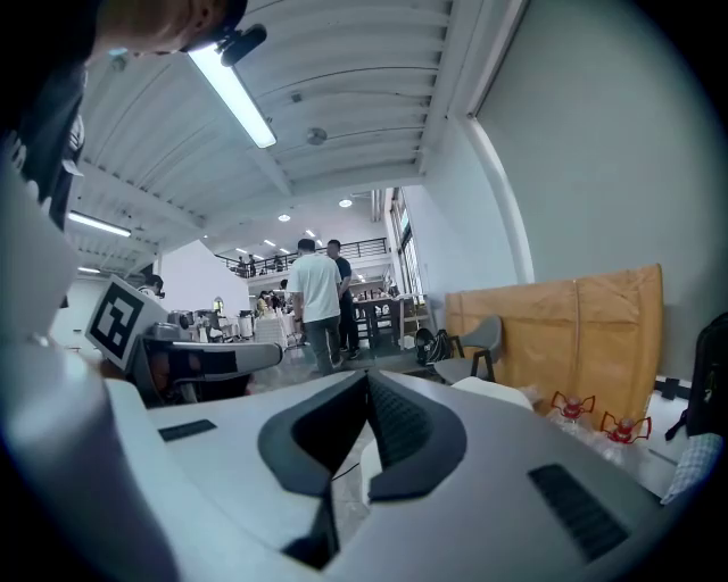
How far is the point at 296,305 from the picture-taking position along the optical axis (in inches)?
61.27

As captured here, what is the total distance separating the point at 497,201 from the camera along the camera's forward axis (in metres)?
1.001

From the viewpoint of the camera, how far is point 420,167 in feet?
6.757

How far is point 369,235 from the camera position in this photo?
5472mm

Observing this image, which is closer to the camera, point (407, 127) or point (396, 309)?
point (407, 127)

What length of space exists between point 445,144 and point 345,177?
1.380 meters

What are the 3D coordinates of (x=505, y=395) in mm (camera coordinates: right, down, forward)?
(638, 502, 564)

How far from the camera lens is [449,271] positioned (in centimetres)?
200.5

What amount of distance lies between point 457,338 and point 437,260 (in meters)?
1.297

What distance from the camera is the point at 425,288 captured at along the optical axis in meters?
3.036

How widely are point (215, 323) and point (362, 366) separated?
4549 mm

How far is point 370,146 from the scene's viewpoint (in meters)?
1.794

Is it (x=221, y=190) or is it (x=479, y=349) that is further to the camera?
(x=221, y=190)

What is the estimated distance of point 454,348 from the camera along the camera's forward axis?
5.670ft

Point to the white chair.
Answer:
[489,392]

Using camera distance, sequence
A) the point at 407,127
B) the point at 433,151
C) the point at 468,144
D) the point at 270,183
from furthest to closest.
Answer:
the point at 270,183, the point at 433,151, the point at 407,127, the point at 468,144

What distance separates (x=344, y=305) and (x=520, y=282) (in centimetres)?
202.8

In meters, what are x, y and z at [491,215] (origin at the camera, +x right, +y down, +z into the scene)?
(0.982, -0.532, 1.092)
